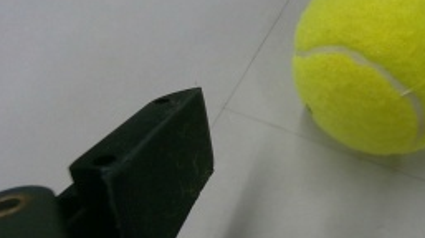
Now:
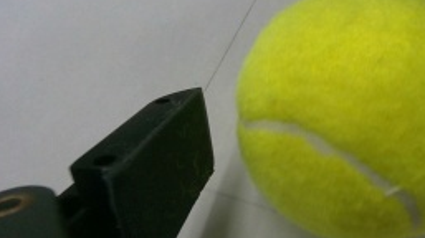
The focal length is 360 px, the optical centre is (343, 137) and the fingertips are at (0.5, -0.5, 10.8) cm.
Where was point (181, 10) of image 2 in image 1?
out of view
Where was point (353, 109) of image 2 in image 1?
[382, 34]
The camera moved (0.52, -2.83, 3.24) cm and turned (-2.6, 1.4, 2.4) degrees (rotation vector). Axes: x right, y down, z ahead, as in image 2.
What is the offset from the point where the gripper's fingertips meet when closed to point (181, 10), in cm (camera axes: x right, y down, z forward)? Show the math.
In image 1: out of view, so can't triangulate
Estimated depth ≈ 14.6 cm
Right of the camera = (x − centre x) × depth ÷ focal length = (181 − 343) × 14.6 ÷ 360 = -6.6 cm
Down from the camera = (y − centre y) × depth ÷ focal length = (10 − 137) × 14.6 ÷ 360 = -5.2 cm
Offset = (right, down, depth) − fingertips = (-6.6, -5.2, 14.6) − (0.5, -0.5, 10.8) = (-7.1, -4.7, 3.8) cm
Between the fingers? no
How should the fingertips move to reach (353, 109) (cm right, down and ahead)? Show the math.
In image 1: (382, 34)
Lens distortion: small
With the camera's turn undone = (382, 34) rotated by (2.6, -1.4, -2.4) degrees = (369, 15)
Shift in y = 15 − 109 = -94 px
Pixels from centre = 15 − 137 = -122 px
Depth = (focal length × move down − pixels from centre × move ahead) ÷ shift = (360 × (-2.83) − (-122) × 3.24) ÷ (-94) = (-1018.8 − (-395.28)) ÷ (-94) = -623.52 ÷ (-94) = 6.6 cm
Right of the camera = (x − centre x) × depth ÷ focal length = (353 − 343) × 6.6 ÷ 360 = 0.2 cm
Down from the camera = (y − centre y) × depth ÷ focal length = (109 − 137) × 6.6 ÷ 360 = -0.5 cm
Offset = (right, down, depth) − fingertips = (0.2, -0.5, 6.6) − (0.5, -0.5, 10.8) = (-0.3, 0.0, -4.2) cm
Between the fingers? maybe
